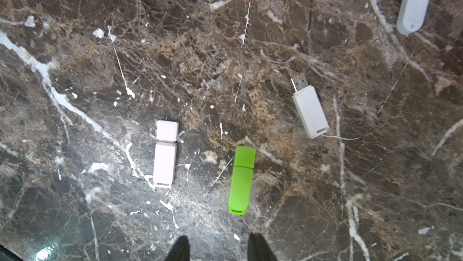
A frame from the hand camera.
max dimension of the green USB drive seen at (245, 153): 6.0 centimeters
true width of the green USB drive seen at (245, 153): 1.8 centimeters
width of the bare-plugged usb drive seen at (305, 97): 2.0 centimeters
